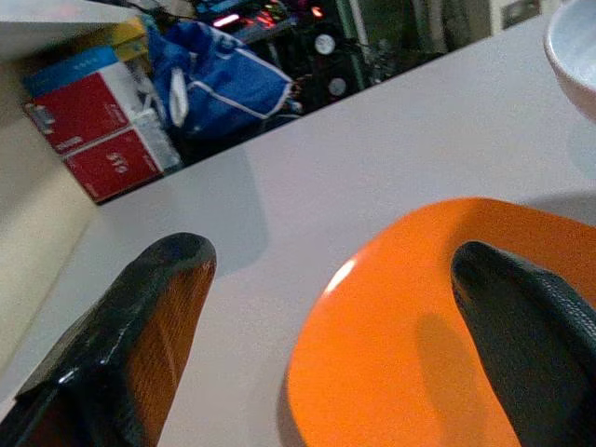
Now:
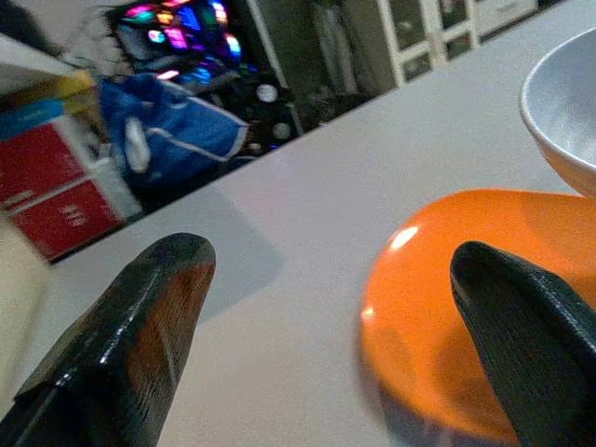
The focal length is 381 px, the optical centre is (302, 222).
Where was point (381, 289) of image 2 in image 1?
[324, 303]
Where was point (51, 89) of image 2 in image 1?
[106, 37]
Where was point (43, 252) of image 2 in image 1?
[90, 195]
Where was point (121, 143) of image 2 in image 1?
[165, 95]
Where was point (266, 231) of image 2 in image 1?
[265, 208]
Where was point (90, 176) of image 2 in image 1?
[134, 126]
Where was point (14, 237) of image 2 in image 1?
[65, 178]
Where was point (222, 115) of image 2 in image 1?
[267, 69]
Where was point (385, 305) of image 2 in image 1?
[319, 324]
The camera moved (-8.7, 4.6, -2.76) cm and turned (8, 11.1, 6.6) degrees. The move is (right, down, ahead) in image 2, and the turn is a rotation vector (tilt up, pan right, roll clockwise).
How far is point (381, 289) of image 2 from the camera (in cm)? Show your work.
Match in image 1: (324, 303)
Lens distortion: small
Without the rotation = (324, 303) rotated by (-8, -11.1, -6.6) degrees = (262, 362)
Disparity in x = 262 - 381 = -119 px
Pixels from centre = 262 - 302 = -40 px
Depth = (focal length × move right - pixels from centre × move ahead) / disparity = (381 × (-8.7) - (-40) × (-2.76)) / (-119) = (-3314.7 - 110.4) / (-119) = -3425.1 / (-119) = 28.8 cm
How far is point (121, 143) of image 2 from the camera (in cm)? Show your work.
Match in image 1: (165, 95)
Lens distortion: small
Without the rotation = (165, 95) rotated by (-8, -11.1, -6.6) degrees = (69, 164)
Disparity in x = 69 - 121 = -52 px
Pixels from centre = 69 - 302 = -233 px
Depth = (focal length × move right - pixels from centre × move ahead) / disparity = (381 × (-8.7) - (-233) × (-2.76)) / (-52) = (-3314.7 - 643.08) / (-52) = -3957.78 / (-52) = 76.1 cm
